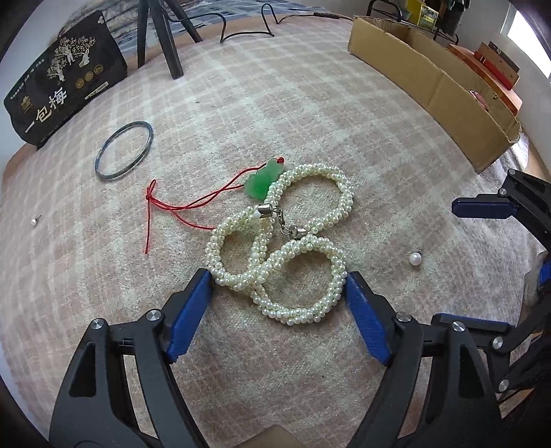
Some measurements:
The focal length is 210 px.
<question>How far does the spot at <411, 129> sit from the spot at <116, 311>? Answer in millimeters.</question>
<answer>287 mm</answer>
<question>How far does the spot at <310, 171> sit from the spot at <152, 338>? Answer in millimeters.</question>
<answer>127 mm</answer>
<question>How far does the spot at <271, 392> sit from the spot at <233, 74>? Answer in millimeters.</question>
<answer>280 mm</answer>
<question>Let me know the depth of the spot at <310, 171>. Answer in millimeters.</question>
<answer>137 mm</answer>
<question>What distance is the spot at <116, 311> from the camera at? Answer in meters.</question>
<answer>0.100 m</answer>
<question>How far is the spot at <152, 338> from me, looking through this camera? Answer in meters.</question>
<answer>0.057 m</answer>
